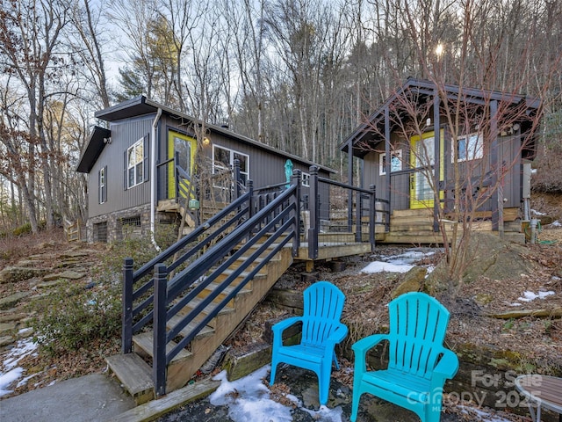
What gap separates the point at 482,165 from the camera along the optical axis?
3170 millimetres

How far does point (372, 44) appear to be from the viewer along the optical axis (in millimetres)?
10172

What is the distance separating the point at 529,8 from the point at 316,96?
12288 mm

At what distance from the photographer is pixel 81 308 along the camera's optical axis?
3557 mm

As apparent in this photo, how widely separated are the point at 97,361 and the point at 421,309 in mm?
3543

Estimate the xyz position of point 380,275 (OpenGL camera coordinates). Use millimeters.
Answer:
(1433, -928, -4121)

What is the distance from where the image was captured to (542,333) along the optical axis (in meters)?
2.52

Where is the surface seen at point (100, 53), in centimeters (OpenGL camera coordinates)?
(-990, 865, -1573)

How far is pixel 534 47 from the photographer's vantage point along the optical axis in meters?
3.04

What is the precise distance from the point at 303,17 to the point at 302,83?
11.0 feet

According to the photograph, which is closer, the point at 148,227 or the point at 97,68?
the point at 148,227

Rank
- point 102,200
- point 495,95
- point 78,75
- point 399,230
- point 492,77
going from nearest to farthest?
point 492,77
point 495,95
point 399,230
point 102,200
point 78,75

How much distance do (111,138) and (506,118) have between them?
1248cm

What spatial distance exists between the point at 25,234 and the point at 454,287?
62.4 ft

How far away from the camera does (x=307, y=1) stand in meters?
15.6

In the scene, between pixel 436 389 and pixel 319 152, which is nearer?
pixel 436 389

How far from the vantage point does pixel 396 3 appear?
3.05 meters

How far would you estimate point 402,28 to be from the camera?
3453 mm

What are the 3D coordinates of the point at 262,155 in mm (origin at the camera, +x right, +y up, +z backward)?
(-731, 2265, -11641)

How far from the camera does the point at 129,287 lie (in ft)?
9.77

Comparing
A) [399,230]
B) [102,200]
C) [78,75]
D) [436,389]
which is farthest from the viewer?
[78,75]

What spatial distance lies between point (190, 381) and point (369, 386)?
1689 mm

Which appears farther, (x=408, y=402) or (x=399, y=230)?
(x=399, y=230)
